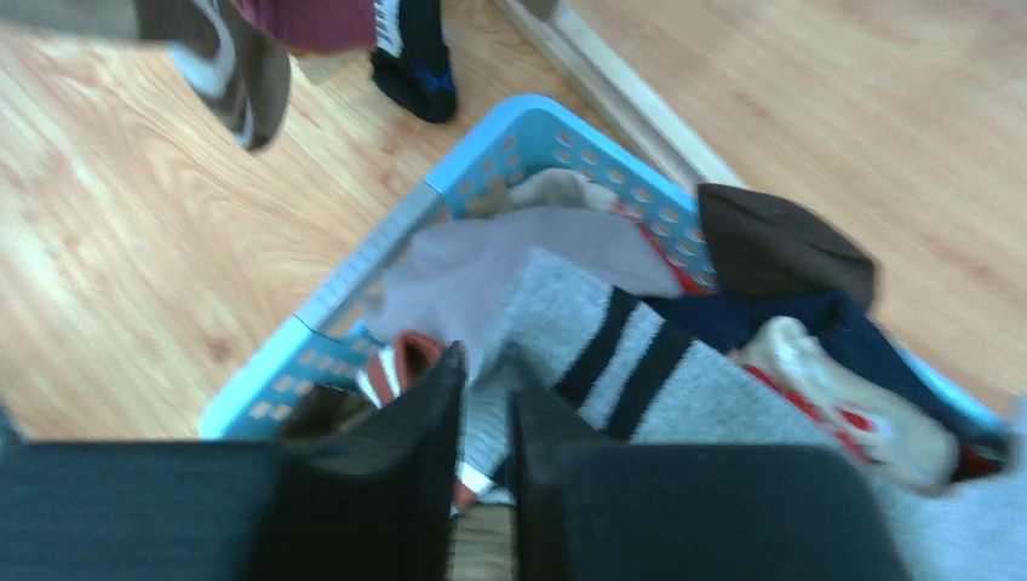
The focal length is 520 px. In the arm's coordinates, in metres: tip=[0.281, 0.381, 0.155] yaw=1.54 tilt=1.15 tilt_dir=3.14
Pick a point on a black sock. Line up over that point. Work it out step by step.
Black sock: at (412, 75)
Spot straight below the gripper: (494, 365)
Gap right in the image ≈ -0.058 m
Gap up in the image ≈ 0.178 m
Image right, in the arm's axes = (cos(yaw), sin(yaw)) = (cos(1.54), sin(1.54)) = (0.031, 1.000)
Image up, in the arm's axes = (-sin(yaw), cos(yaw)) = (-1.000, 0.031)
Move = gap right × image right + gap up × image up = -0.058 × (0.031, 1.000) + 0.178 × (-1.000, 0.031) = (-0.180, -0.052) m
New position = tip + move = (0.281, 0.381) + (-0.180, -0.052) = (0.101, 0.329) m
Distance to move = √((-0.180)² + (-0.052)²) = 0.187 m
Lined up before moving (within 0.02 m)? 0.187 ≥ 0.02, so no
